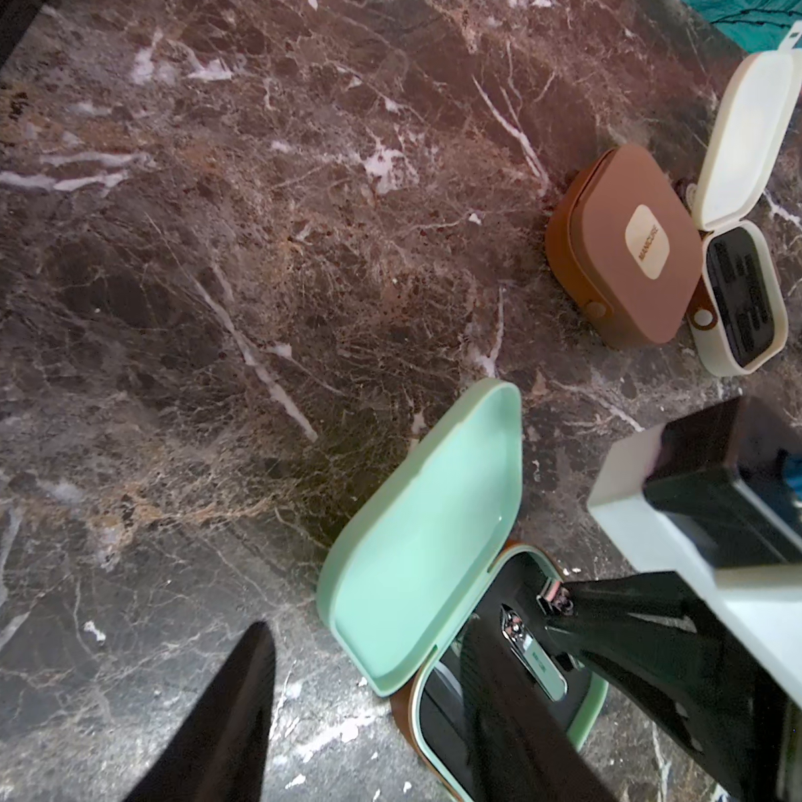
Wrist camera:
### How far should the hand move laterally to line up with the mint green case @ (462, 477)?
right 3.8 cm

### How far are the gripper fingertips from the brown case @ (618, 221)?
28.9 cm

### How far must the end effector move forward until its tips are level with the mint green case @ (462, 477)?
7.7 cm

